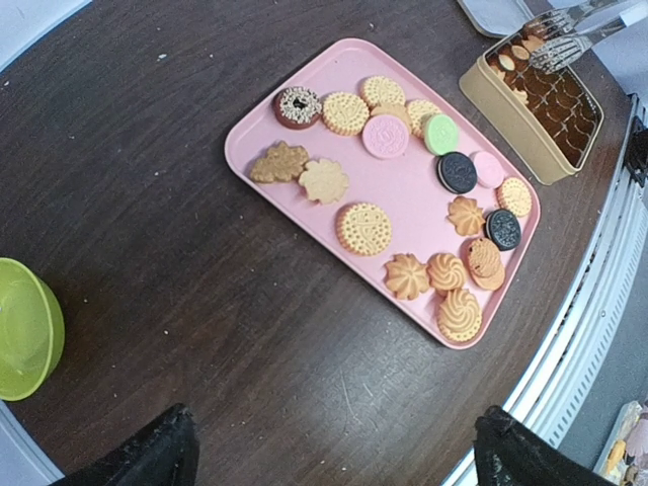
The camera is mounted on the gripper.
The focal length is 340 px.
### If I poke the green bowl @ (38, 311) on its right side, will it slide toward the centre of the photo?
no

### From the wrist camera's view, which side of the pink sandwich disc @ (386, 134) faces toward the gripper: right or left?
left

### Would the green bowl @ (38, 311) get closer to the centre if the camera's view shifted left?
yes

